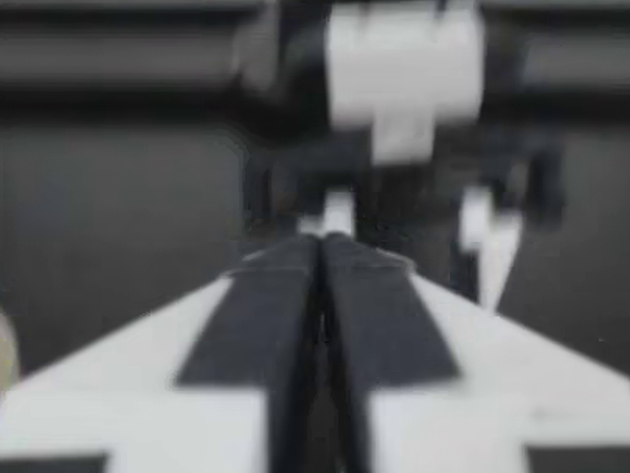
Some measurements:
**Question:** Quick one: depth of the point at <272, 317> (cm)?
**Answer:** 9 cm

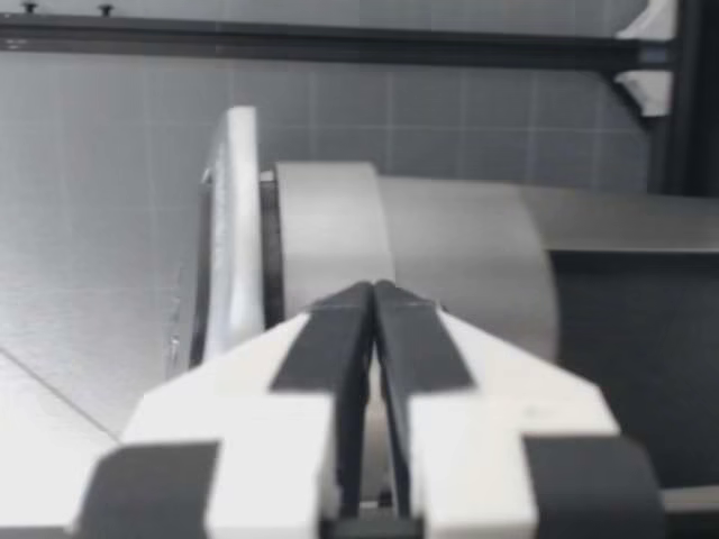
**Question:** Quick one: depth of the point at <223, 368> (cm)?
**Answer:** 8 cm

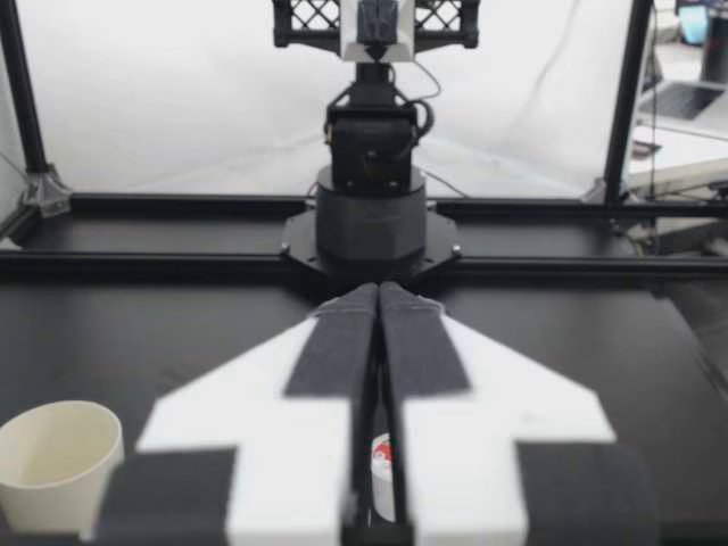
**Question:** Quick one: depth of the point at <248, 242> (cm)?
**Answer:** 79 cm

